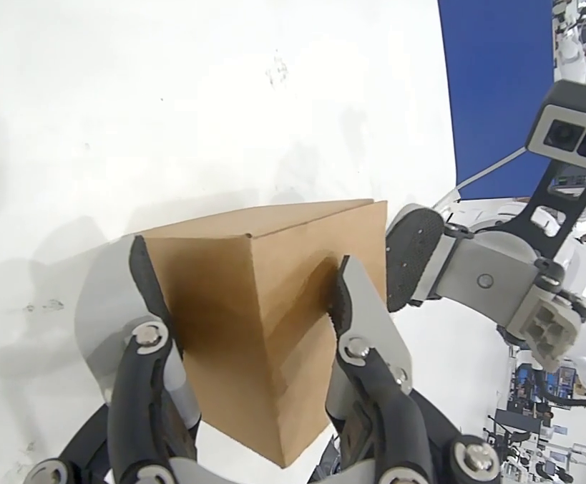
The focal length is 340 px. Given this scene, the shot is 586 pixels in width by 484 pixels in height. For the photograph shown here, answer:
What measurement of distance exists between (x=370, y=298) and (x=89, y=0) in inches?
6.32

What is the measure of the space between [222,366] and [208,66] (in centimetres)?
15.4

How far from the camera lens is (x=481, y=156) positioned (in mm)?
1080

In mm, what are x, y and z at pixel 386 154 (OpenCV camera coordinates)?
(97, -91, 369)

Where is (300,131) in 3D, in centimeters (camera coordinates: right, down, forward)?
(0.6, -7.9, 25.2)

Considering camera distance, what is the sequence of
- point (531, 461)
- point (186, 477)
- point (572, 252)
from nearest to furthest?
point (186, 477) → point (572, 252) → point (531, 461)

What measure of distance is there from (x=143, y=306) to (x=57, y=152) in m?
0.080

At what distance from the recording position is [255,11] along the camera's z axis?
213 mm

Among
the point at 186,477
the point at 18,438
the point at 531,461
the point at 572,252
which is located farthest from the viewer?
the point at 531,461

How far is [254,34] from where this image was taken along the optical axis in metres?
0.213

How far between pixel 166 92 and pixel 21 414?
15.0 cm

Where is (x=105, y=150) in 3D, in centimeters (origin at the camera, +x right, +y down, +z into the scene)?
(-7.9, -3.9, 14.2)

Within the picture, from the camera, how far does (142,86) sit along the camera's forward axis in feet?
0.509

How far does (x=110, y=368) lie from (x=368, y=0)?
1.235 ft

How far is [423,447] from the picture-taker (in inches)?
2.64

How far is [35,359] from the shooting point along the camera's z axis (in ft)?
0.388

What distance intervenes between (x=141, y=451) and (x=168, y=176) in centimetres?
13.1

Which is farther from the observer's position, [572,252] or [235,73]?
[572,252]

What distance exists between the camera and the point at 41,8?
0.122m

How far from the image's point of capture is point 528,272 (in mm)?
186

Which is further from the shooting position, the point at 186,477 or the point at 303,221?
the point at 303,221

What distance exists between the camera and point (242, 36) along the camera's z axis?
20.5 cm

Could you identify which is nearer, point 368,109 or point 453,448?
point 453,448
